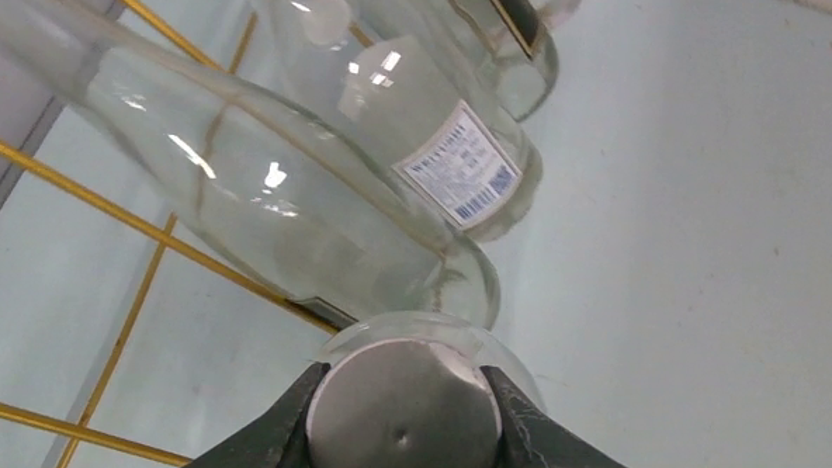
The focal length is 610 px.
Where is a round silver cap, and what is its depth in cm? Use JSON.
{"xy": [401, 426], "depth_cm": 10.0}
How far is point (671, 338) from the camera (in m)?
0.406
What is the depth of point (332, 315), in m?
0.297
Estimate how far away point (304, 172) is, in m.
0.268
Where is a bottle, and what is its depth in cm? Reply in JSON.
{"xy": [269, 183], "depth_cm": 26.2}
